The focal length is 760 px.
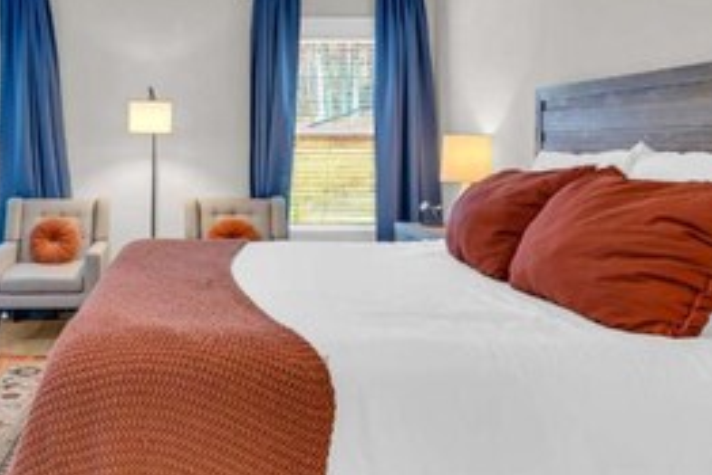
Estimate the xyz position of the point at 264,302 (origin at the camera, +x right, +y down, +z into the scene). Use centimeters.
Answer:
(-26, 17, 212)

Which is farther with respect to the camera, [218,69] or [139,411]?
[218,69]

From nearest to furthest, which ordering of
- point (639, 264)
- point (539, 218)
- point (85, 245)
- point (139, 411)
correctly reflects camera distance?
point (139, 411)
point (639, 264)
point (539, 218)
point (85, 245)

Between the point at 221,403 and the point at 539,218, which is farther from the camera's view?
the point at 539,218

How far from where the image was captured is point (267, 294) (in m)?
2.23

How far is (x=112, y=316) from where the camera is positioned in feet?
5.95

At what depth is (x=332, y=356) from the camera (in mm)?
1667

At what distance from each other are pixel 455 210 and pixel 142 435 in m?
1.79

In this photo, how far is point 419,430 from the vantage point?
5.43 ft

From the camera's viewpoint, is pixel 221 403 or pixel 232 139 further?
pixel 232 139

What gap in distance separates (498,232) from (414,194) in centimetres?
265

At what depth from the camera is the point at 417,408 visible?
65.1 inches

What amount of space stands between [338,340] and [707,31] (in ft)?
6.08

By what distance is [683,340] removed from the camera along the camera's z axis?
6.34 ft

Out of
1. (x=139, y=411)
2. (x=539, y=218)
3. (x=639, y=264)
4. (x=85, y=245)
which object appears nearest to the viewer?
(x=139, y=411)

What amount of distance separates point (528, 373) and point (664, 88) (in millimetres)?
1628

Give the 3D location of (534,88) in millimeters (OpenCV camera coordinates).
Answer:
(851, -766, 4017)

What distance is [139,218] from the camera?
5.12 meters

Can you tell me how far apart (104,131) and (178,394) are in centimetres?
387

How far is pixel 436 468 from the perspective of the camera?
1668 mm

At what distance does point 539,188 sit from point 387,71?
272cm

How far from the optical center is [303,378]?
160 centimetres

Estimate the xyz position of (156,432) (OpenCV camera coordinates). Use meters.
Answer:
(-0.39, 0.38, 1.48)
